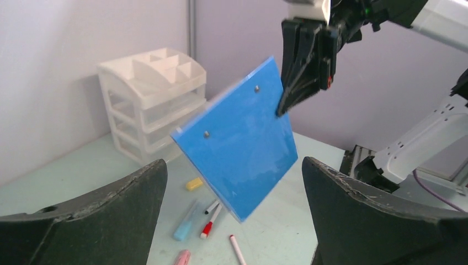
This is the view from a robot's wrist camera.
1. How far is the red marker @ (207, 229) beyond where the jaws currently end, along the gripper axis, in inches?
3.4 in
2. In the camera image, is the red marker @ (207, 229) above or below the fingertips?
Below
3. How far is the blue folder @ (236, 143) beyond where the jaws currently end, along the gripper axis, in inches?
4.2 in
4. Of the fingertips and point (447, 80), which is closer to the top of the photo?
Point (447, 80)
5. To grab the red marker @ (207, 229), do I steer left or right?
Left
